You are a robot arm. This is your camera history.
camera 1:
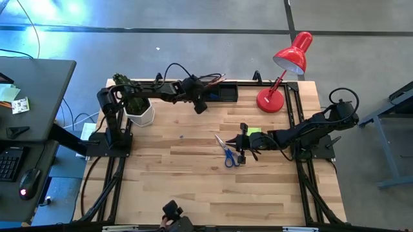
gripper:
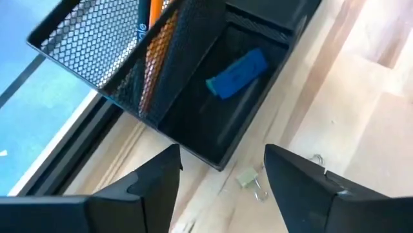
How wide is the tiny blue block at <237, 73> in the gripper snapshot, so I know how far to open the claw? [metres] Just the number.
0.022
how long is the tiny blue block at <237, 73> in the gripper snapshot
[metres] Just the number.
0.056
